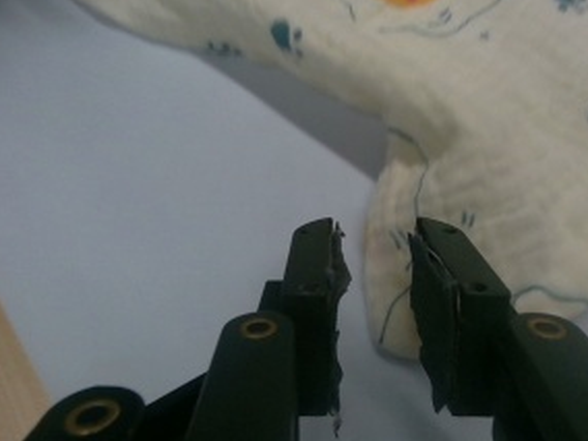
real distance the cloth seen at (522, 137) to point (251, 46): 10.8 cm.
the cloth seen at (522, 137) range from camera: 12.1 cm.
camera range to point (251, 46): 17.9 cm.
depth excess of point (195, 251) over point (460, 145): 2.5 cm.
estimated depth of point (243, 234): 14.1 cm.
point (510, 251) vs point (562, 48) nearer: Point (510, 251).
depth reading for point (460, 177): 11.4 cm.
